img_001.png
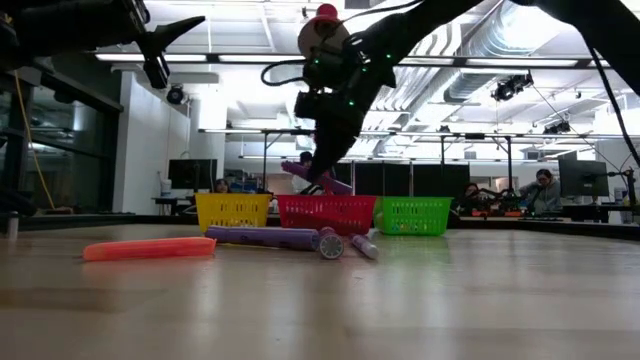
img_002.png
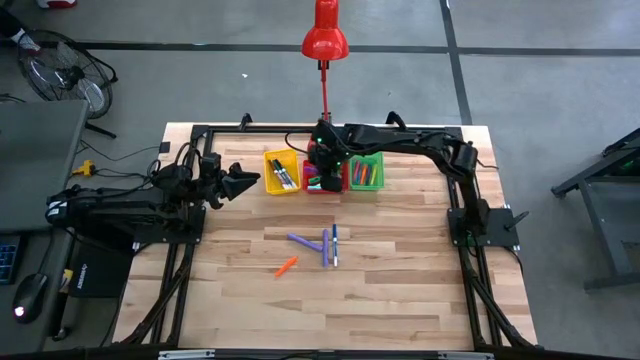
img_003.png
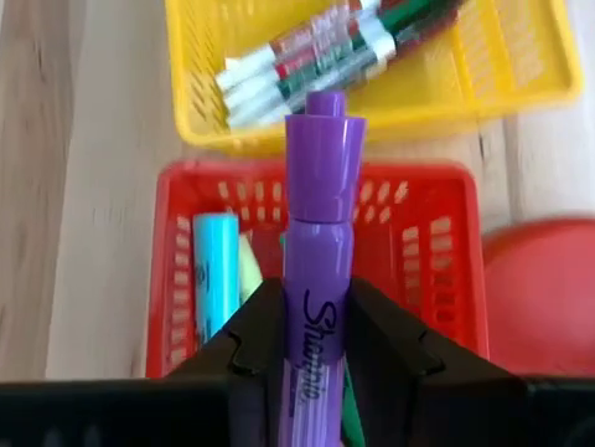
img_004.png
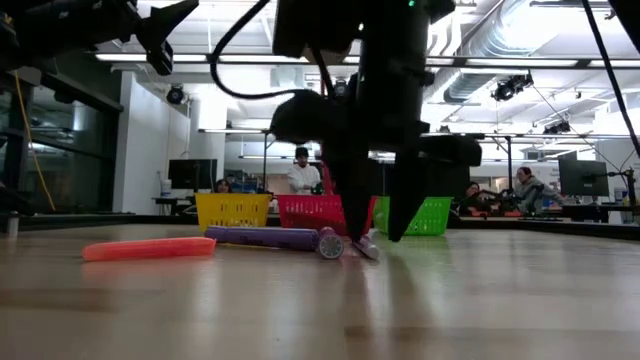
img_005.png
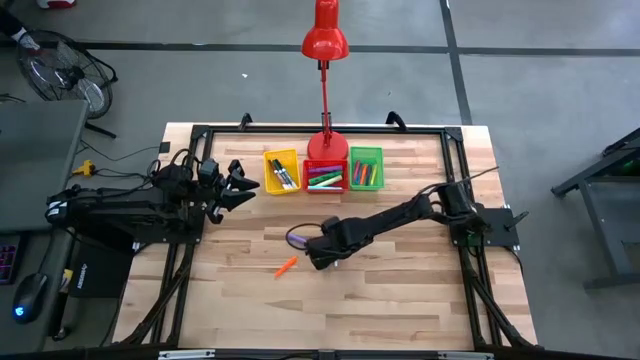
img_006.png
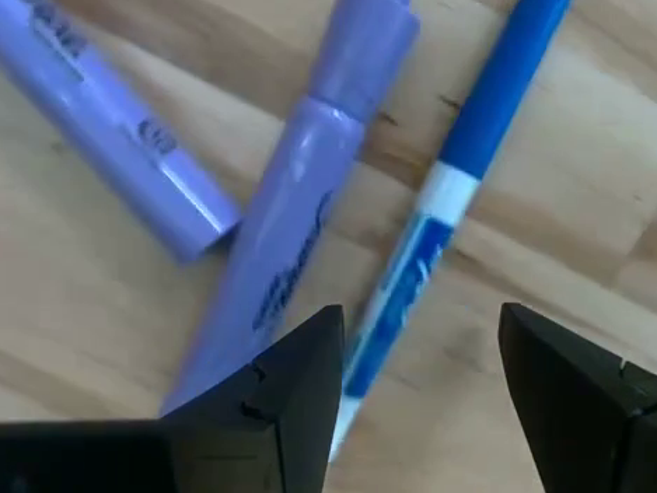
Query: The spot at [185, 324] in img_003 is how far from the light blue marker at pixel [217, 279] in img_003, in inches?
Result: 0.8 inches
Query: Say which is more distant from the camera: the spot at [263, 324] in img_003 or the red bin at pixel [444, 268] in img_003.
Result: the red bin at pixel [444, 268] in img_003
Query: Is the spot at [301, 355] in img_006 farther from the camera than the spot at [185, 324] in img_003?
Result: no
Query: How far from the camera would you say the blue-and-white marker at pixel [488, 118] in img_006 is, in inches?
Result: 3.8 inches
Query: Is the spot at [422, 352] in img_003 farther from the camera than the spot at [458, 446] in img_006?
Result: no
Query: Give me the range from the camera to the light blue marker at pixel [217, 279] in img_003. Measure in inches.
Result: 6.1 inches
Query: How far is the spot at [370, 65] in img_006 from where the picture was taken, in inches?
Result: 3.7 inches
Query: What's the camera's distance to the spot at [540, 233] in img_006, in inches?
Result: 4.3 inches
